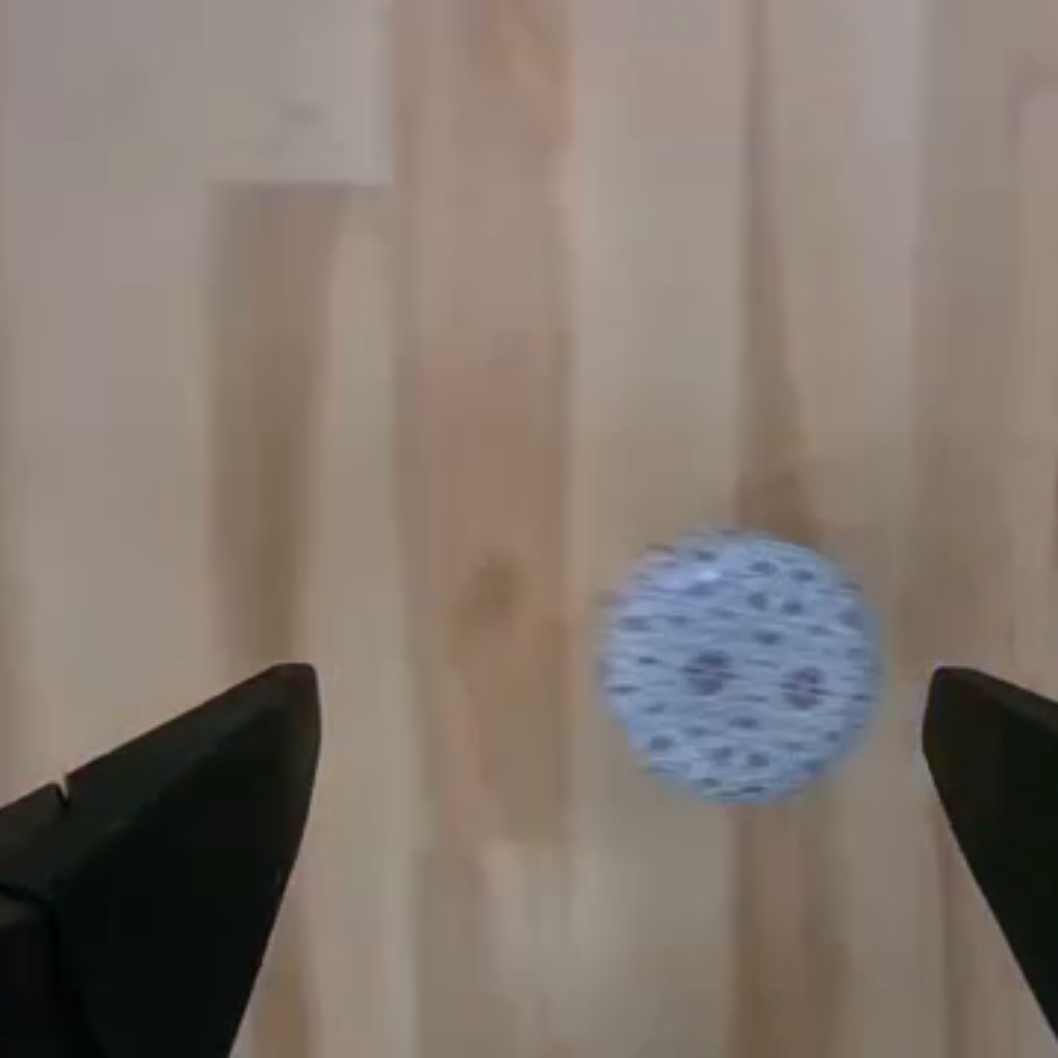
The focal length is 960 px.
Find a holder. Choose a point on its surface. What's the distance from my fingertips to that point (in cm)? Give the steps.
Where the fingertips would meet: pixel (630, 706), depth ~ 11.0 cm
Holder: pixel (738, 664), depth ~ 21.9 cm
Ahead = object depth - fingertip depth = 21.9 - 11.0 = 10.9 cm
Right of the fingertips ~ 3.5 cm
Down from the fingertips ~ 1.0 cm
Total distance = sqrt(ahead**2 + right**2 + down**2) = sqrt(10.9**2 + 3.5**2 + 1.0**2) = 11.5 cm
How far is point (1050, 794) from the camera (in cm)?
8.5
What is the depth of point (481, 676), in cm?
25.2
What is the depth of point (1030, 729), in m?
0.088
